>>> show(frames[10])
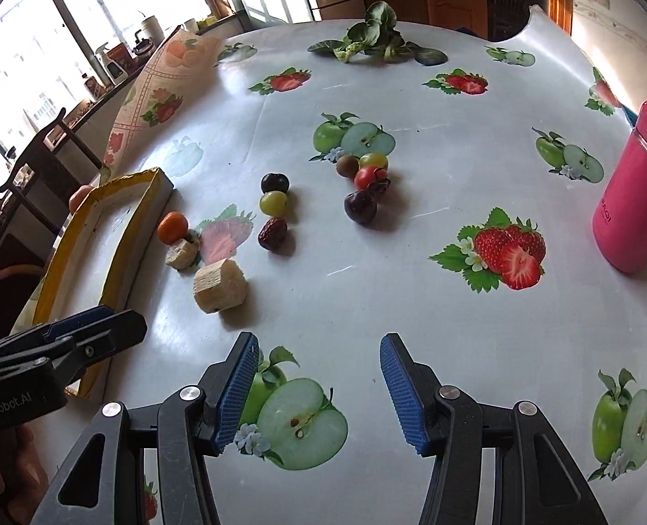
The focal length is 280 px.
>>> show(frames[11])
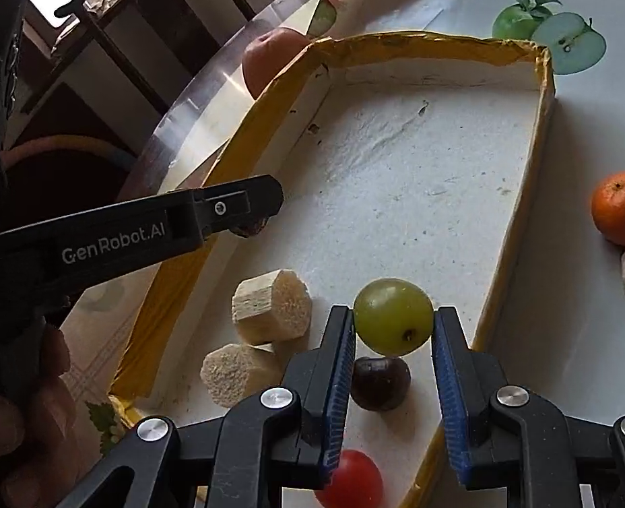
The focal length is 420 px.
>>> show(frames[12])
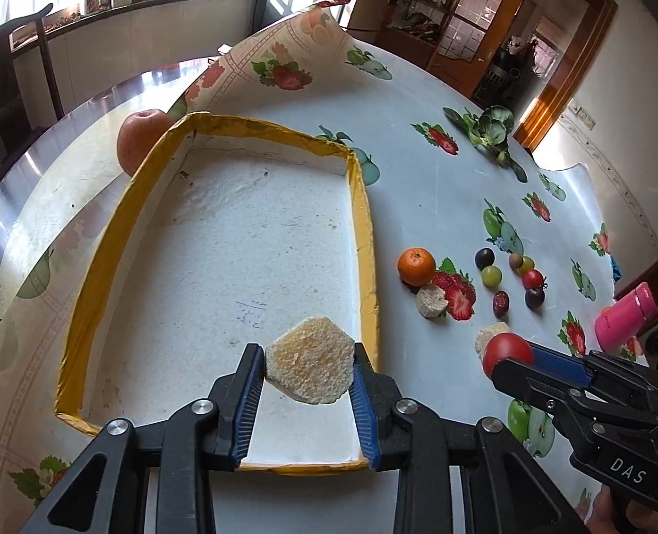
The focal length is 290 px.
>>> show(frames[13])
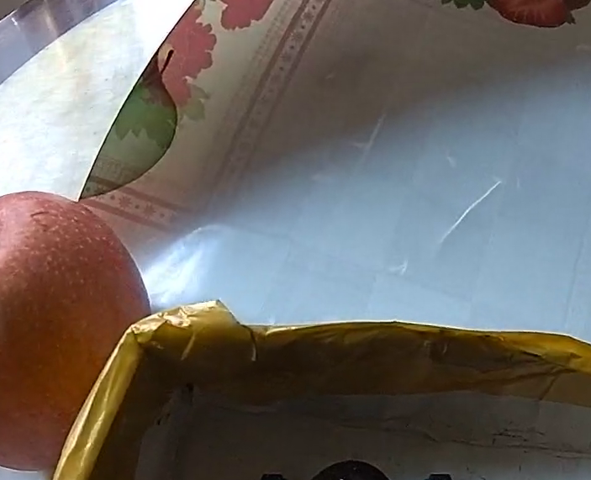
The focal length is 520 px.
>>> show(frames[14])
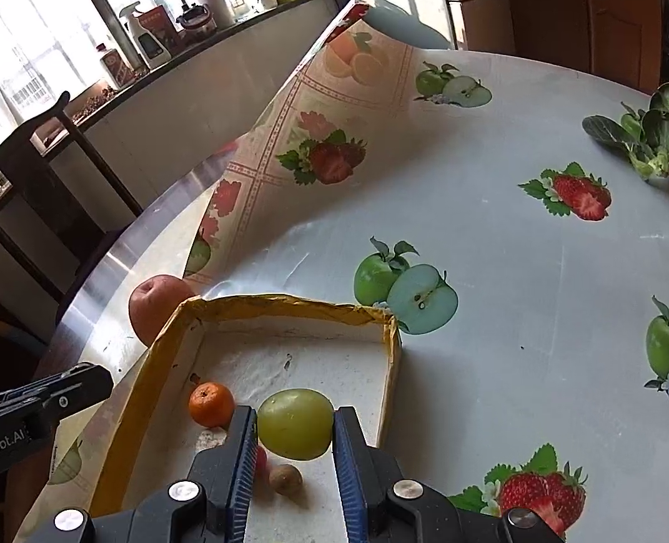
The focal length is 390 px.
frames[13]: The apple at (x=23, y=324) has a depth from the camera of 9.8 centimetres.
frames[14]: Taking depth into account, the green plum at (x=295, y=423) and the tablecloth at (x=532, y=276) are 24.2 centimetres apart.
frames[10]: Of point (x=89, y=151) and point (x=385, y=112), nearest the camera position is point (x=385, y=112).
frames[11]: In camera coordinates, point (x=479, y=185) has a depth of 21.5 centimetres.
